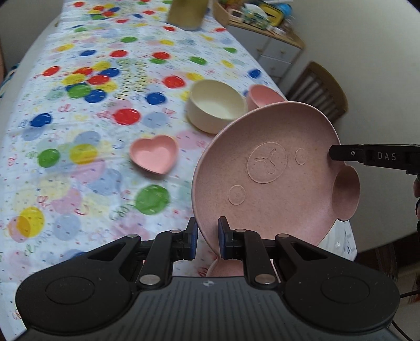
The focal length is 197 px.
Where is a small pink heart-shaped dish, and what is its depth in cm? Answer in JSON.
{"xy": [155, 155], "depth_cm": 30.7}
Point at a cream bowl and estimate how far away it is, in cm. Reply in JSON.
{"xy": [216, 108], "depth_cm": 39.7}
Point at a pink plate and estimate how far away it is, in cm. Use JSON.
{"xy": [265, 178], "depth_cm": 18.4}
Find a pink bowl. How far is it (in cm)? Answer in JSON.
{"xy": [262, 96], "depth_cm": 43.3}
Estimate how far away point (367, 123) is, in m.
0.761
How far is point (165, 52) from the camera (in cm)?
45.9
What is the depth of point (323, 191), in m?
0.200
